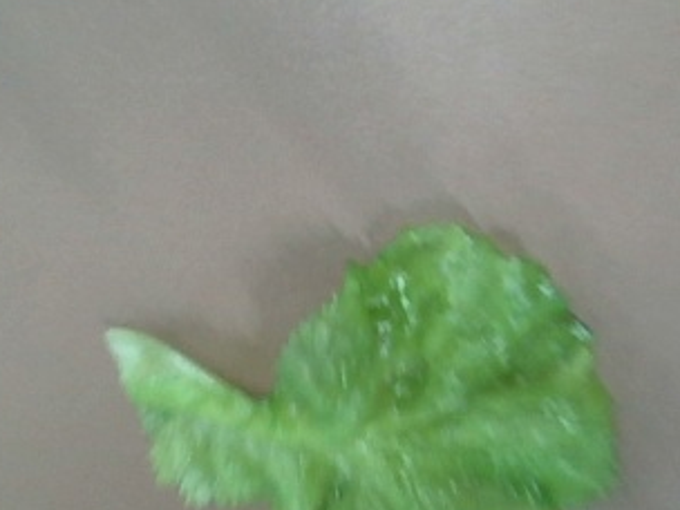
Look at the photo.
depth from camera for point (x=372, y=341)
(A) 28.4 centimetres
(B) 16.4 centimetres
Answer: (A)
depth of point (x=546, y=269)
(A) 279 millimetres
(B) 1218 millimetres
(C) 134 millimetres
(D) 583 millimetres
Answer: (A)
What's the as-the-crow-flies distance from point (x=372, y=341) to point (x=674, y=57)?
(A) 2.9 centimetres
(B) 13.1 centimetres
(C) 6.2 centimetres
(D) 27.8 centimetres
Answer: (B)
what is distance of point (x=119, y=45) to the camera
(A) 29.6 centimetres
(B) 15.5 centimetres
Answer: (A)
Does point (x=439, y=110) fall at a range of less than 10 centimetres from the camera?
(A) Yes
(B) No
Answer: (B)
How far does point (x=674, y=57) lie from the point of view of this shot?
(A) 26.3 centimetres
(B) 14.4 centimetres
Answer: (A)
